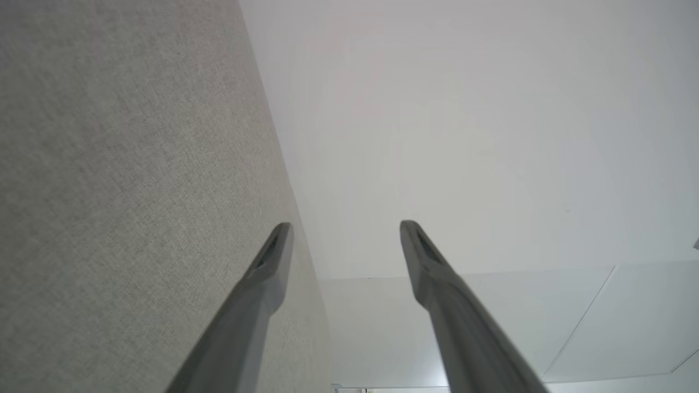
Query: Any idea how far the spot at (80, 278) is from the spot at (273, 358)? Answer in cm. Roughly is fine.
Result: 22
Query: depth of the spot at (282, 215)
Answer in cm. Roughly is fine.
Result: 35
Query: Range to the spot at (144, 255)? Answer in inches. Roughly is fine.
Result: 6
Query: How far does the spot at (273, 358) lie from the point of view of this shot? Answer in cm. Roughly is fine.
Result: 28
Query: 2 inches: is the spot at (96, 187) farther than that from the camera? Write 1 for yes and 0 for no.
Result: 1
